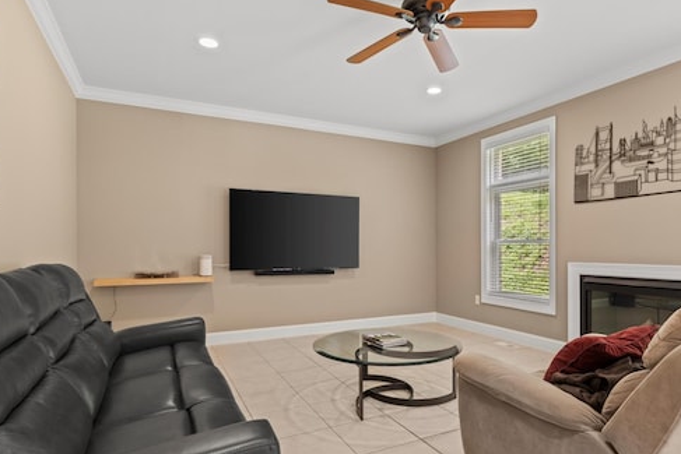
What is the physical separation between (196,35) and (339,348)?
8.37 ft

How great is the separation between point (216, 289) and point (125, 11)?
279 centimetres

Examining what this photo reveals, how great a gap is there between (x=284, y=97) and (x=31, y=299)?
10.6 ft

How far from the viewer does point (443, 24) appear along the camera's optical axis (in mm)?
2492

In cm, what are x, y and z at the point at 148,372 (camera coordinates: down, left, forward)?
(77, 100, 217)

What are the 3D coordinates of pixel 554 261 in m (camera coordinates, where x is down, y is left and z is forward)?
(0.37, -2.27, 4.19)

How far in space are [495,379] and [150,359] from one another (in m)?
1.90

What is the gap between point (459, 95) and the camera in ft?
14.0

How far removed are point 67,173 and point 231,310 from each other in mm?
2080

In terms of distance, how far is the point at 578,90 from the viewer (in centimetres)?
394

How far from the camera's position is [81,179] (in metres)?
4.19

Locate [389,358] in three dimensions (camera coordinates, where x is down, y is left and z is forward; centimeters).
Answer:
(82, -31, 249)

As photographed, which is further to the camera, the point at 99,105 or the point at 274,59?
the point at 99,105

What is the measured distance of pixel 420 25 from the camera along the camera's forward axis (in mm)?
2503

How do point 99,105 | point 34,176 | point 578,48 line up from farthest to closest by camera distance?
1. point 99,105
2. point 578,48
3. point 34,176

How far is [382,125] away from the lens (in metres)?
5.35

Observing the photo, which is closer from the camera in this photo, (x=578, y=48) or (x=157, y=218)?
(x=578, y=48)

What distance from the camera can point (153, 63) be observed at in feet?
12.0

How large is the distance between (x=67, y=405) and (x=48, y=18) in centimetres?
278

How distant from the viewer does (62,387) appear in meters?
1.43

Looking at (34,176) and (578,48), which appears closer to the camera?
(34,176)

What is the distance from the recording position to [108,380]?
205 cm

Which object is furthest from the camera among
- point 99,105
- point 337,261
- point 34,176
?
point 337,261
